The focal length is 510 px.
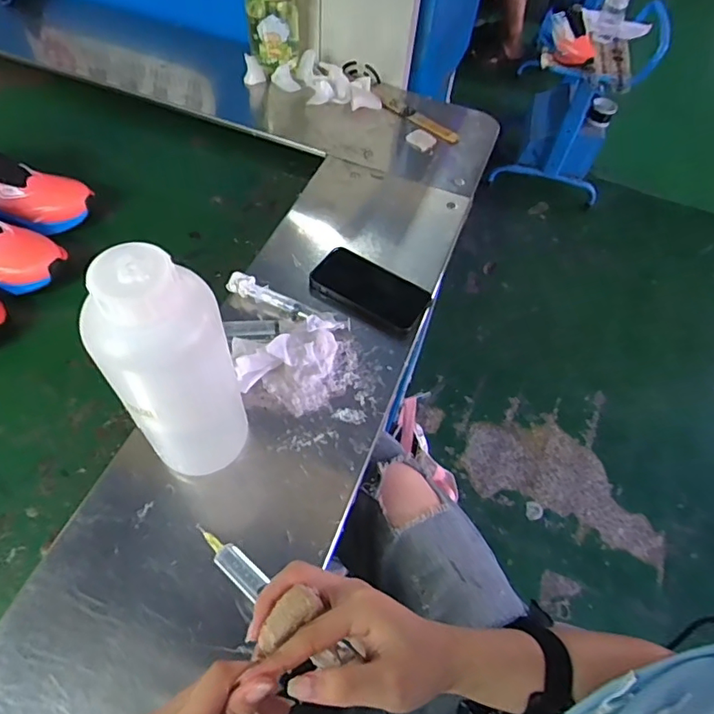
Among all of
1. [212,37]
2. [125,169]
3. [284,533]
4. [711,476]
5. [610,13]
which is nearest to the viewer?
[284,533]

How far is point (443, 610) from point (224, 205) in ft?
2.029

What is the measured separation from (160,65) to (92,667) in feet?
3.635

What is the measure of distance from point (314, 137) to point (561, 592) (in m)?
1.094

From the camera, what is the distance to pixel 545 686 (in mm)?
357

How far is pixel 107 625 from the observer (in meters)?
0.433

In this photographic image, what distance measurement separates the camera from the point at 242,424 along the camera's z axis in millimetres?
501

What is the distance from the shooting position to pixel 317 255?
0.684m

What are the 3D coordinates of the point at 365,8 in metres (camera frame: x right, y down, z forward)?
(0.013, -0.570, 0.837)

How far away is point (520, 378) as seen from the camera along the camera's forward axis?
1.472 m

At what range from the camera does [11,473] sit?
52.4 cm

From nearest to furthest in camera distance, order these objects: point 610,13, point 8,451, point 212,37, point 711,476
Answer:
point 8,451
point 212,37
point 711,476
point 610,13

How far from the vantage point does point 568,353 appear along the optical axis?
58.13 inches

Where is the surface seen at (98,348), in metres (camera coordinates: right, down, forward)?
(-0.172, -0.006, 0.341)

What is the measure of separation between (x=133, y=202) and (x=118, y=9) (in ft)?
1.700

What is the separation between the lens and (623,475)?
1.344m

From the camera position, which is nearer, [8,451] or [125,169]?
[8,451]

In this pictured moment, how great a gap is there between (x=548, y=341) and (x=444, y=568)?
111.8 cm

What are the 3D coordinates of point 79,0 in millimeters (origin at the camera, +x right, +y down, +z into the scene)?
(-552, -710, 1019)

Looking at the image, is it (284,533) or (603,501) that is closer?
(284,533)

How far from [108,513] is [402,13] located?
834mm

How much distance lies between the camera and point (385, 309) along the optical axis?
24.81 inches
